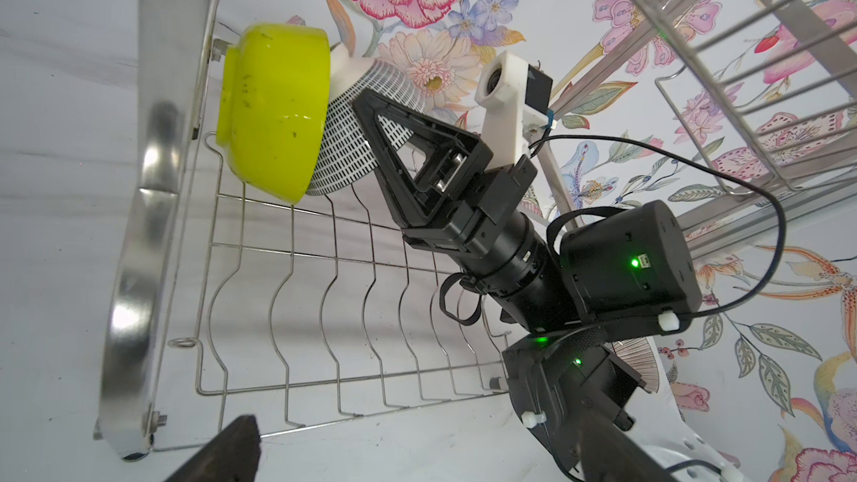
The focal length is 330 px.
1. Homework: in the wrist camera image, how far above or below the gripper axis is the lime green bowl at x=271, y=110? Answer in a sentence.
Aligning the fingers with the lime green bowl at x=271, y=110, as seen in the wrist camera, takes a vertical move of 6.7 centimeters up.
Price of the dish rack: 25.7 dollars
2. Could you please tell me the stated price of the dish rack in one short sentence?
The stated price of the dish rack is 25.7 dollars.
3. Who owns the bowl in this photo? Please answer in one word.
Unknown
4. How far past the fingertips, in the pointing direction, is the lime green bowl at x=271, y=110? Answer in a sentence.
Counting only the direction the gripper points, the lime green bowl at x=271, y=110 is ahead of the jaw tips by 13.9 centimeters.
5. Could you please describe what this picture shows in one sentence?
A black robot arm with a gripper reaches toward a lime green bowl on a metal wire rack, with colourful floral-patterned material in the background.
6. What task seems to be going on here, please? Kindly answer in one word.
Grasping
